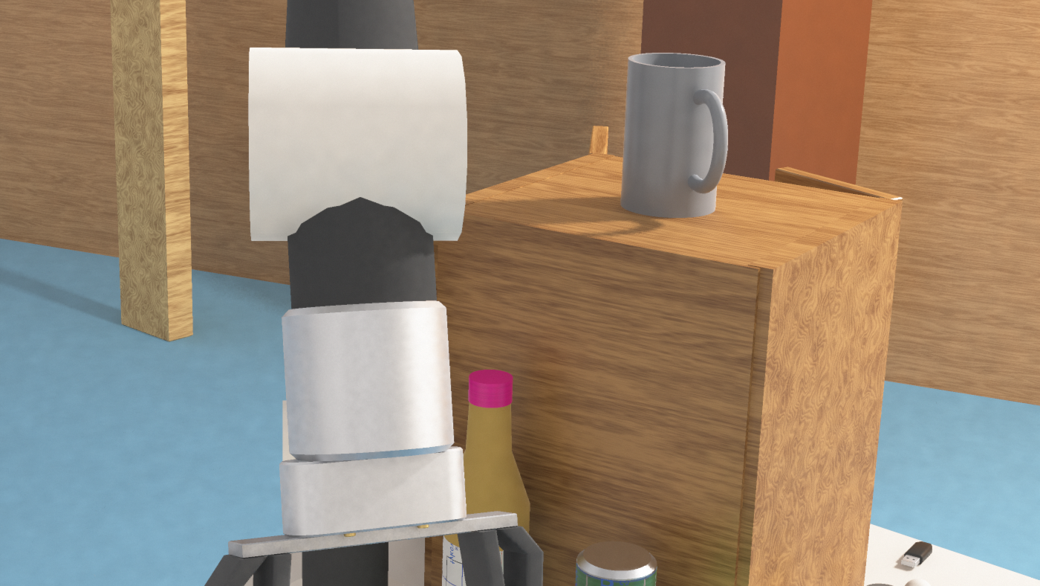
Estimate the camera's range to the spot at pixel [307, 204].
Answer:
70.9 centimetres.
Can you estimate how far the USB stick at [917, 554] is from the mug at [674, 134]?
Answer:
47.1 centimetres.
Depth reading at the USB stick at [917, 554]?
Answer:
143.3 centimetres.
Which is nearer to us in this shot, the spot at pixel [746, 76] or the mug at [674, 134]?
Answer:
The mug at [674, 134].
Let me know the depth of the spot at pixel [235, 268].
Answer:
480.9 centimetres.
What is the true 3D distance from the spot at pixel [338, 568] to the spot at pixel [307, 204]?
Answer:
56.4 centimetres.
